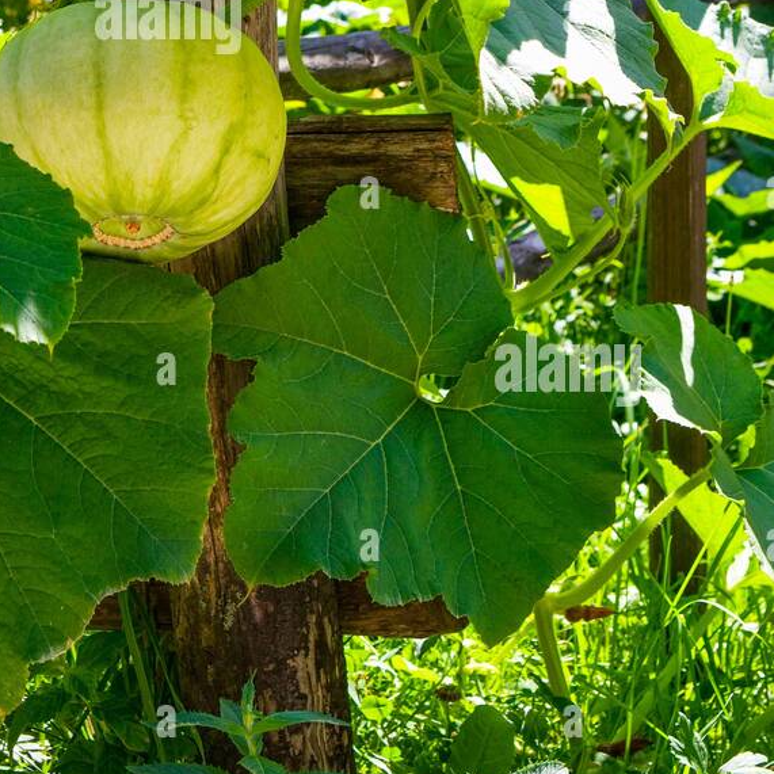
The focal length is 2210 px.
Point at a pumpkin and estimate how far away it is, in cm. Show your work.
Position in the image: (140, 119)
Edge pixels: (0, 52), (271, 179)
Size in the image = √((271 - 0)² + (179 - 52)²) = 299 px
True size ≈ 22.9 cm
Depth = focal length · true size / size in the image = 2210 · 22.9 / 299 = 169.3 cm
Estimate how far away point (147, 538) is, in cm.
171.0
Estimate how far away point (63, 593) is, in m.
1.70
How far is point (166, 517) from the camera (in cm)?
171.4
